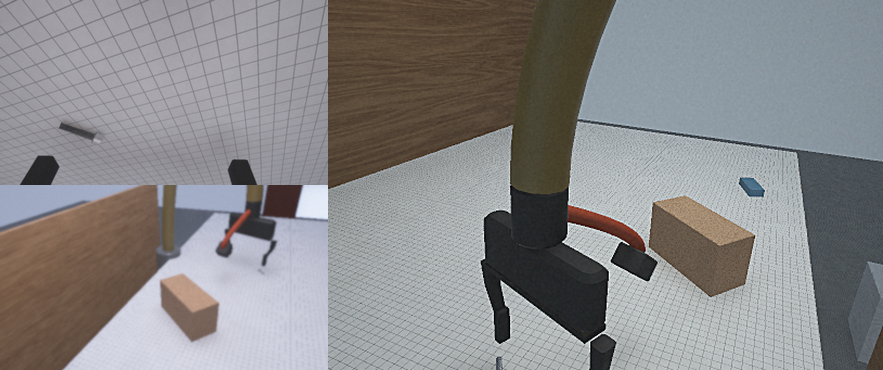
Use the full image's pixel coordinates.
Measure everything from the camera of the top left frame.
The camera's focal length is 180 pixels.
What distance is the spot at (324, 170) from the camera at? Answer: Its depth is about 18.6 centimetres.
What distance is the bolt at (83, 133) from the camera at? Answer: Its depth is about 13.7 centimetres.
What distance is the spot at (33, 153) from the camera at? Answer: Its depth is about 16.5 centimetres.
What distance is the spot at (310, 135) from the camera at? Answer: Its depth is about 14.9 centimetres.
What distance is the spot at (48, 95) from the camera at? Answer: Its depth is about 12.0 centimetres.
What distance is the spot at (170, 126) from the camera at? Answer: Its depth is about 14.1 centimetres.
